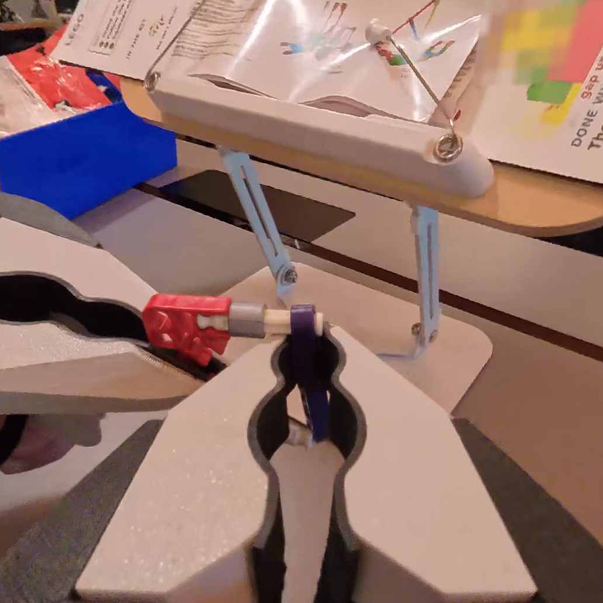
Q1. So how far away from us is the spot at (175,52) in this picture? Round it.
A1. 31 centimetres

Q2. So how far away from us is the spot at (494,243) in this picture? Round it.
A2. 52 centimetres

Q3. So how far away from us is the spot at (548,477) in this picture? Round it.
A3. 27 centimetres

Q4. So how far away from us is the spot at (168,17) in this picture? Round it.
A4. 34 centimetres

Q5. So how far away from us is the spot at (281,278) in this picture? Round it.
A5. 41 centimetres

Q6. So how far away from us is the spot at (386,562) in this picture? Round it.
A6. 6 centimetres

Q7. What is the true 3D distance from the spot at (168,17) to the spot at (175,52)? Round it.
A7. 5 centimetres

